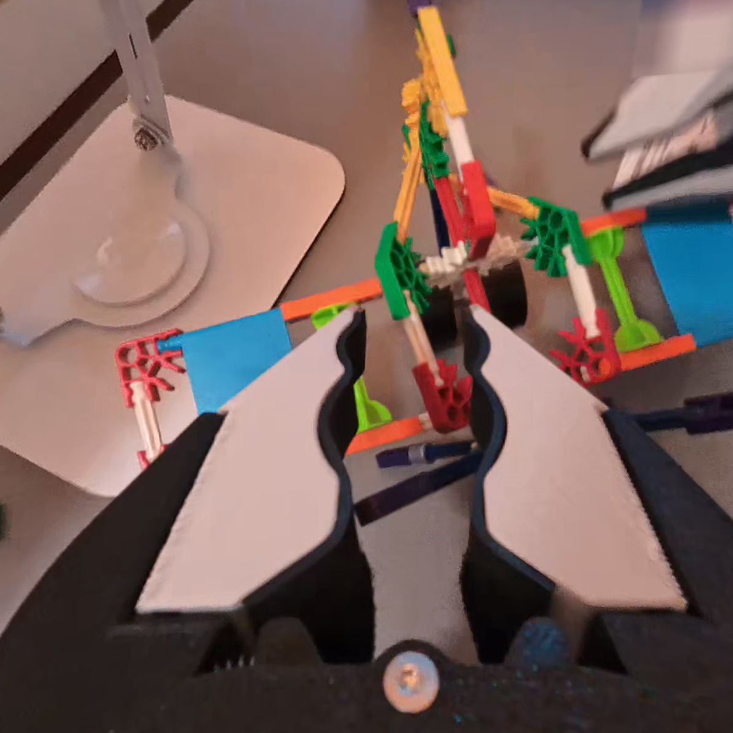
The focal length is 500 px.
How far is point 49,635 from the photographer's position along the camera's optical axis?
64mm

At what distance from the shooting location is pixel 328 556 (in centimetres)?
7.0

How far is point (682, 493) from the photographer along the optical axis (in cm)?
7.2

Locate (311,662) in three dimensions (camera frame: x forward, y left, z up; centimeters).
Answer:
(5.7, 0.5, -3.3)

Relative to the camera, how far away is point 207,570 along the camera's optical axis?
69 millimetres

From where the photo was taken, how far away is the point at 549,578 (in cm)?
6.3

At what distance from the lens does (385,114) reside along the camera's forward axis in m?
0.318

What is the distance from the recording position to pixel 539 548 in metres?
0.066

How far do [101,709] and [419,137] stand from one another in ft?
0.591

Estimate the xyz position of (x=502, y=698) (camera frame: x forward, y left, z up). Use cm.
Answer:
(4.9, -1.4, -3.3)

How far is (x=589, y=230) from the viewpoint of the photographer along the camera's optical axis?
0.599ft

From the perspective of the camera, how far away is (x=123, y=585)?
0.226 ft

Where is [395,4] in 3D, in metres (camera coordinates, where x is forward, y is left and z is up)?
(0.354, -0.025, 0.260)
